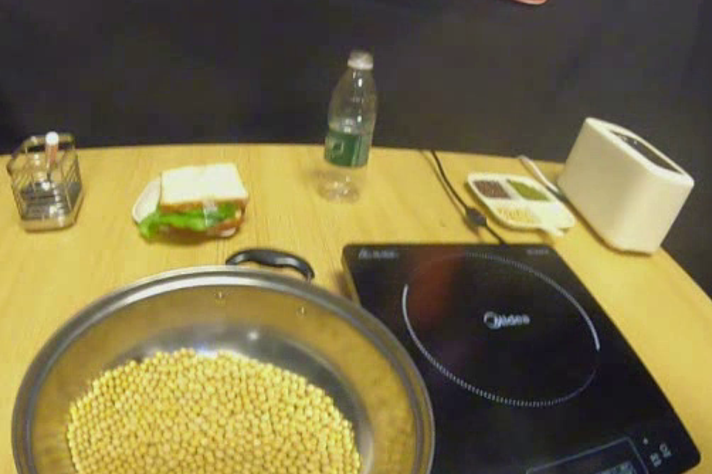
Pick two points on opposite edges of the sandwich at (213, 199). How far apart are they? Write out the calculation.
Actual size ≈ 8.8 cm
Edge pixels: (158, 201), (247, 198)
Size in the image = √((247 − 158)² + (201 − 198)²) = 89 px
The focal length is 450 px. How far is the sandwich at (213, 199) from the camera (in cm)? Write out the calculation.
Depth = focal length × actual size / size in the image = 450 × 8.8 / 89 = 44.5 cm
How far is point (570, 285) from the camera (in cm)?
35.3
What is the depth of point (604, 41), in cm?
55.1
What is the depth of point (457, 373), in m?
0.276
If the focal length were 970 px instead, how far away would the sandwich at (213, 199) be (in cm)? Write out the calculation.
Depth = focal length × actual size / size in the image = 970 × 8.8 / 89 = 95.9 cm
